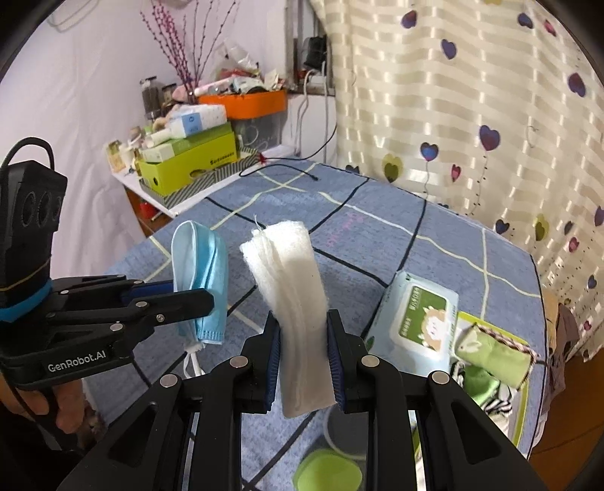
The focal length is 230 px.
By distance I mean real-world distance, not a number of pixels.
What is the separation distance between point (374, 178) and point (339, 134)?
0.152m

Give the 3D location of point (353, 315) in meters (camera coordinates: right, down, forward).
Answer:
(0.069, 0.078, 0.293)

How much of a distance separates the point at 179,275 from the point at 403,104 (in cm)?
57.2

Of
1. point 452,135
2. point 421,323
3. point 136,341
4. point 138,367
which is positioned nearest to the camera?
point 136,341

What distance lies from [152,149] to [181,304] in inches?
22.33

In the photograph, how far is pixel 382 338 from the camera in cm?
21.3

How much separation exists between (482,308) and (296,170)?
0.539 meters

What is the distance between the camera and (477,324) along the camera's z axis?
23.8 centimetres

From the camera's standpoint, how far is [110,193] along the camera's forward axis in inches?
32.04

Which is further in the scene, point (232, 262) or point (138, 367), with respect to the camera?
point (232, 262)

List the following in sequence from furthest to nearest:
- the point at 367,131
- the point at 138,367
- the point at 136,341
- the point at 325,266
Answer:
1. the point at 367,131
2. the point at 325,266
3. the point at 138,367
4. the point at 136,341

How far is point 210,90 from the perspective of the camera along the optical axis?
1.874 ft

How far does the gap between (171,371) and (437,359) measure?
0.300 meters

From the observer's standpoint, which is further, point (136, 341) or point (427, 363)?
point (427, 363)

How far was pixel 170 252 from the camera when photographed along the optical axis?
0.380 meters

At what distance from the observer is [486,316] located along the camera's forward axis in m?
0.277

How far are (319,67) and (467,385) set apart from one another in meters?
0.846

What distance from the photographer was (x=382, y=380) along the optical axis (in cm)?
6.6

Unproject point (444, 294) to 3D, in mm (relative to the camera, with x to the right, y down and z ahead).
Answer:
(175, 46, 243)

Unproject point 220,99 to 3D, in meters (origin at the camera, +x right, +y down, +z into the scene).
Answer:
(-0.241, -0.470, 0.549)

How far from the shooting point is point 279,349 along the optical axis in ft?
0.353

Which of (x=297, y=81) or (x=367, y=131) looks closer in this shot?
(x=367, y=131)

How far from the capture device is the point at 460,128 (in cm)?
40.0
